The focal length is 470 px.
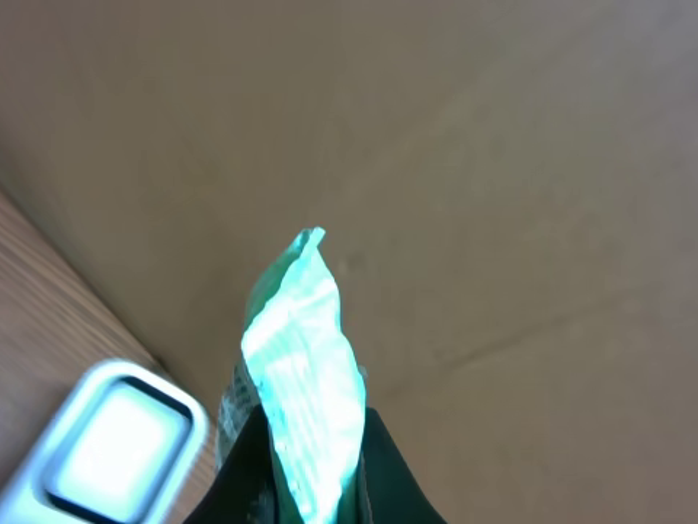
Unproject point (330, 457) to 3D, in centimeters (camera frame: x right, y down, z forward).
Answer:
(-0.3, 2.9, 6.9)

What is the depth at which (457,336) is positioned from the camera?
1.017 feet

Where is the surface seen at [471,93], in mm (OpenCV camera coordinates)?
(62, -85, 240)

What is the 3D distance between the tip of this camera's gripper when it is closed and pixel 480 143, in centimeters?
19.6

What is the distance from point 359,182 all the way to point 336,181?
1.6 cm

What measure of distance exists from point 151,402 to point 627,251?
0.982 ft

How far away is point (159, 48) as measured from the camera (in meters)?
0.302

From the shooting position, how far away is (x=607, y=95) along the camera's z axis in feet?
0.718

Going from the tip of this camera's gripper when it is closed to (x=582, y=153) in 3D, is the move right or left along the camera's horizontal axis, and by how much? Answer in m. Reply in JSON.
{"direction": "right", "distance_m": 0.118}

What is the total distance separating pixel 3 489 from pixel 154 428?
0.354ft

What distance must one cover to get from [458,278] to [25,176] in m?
0.394

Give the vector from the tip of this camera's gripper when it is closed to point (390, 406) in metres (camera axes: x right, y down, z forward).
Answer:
(0.035, 0.076, 0.267)

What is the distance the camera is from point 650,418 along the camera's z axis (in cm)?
28.3

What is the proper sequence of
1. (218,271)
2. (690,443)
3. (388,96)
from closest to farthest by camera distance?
(388,96) → (690,443) → (218,271)

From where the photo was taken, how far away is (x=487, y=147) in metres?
0.249

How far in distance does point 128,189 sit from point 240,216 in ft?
0.352

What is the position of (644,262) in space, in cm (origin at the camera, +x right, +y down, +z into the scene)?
(15.1, 0.0, 24.5)

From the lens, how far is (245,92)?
291 mm

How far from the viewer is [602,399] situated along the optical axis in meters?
0.290

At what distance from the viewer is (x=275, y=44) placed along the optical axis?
0.269 m

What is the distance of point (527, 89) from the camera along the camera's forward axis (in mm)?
230

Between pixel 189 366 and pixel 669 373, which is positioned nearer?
pixel 669 373

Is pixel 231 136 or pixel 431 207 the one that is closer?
pixel 431 207

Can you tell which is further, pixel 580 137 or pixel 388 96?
pixel 388 96

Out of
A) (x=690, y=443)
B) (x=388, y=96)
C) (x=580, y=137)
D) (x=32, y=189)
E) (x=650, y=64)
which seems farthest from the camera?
(x=32, y=189)

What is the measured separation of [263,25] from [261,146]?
71 millimetres

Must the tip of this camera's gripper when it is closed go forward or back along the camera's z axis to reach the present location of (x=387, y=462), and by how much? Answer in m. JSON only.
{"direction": "back", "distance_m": 0.026}
